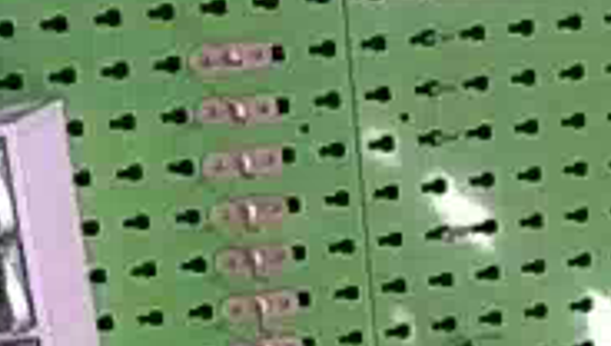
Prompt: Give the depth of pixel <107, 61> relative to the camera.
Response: about 0.662 metres

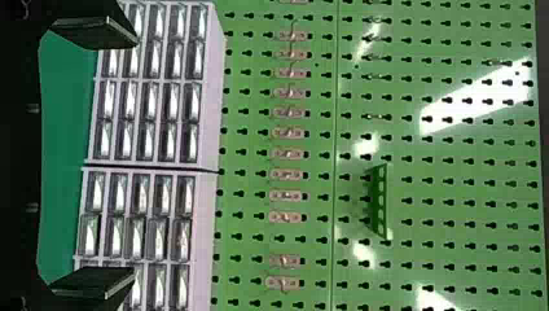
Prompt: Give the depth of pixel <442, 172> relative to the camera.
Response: about 0.661 metres

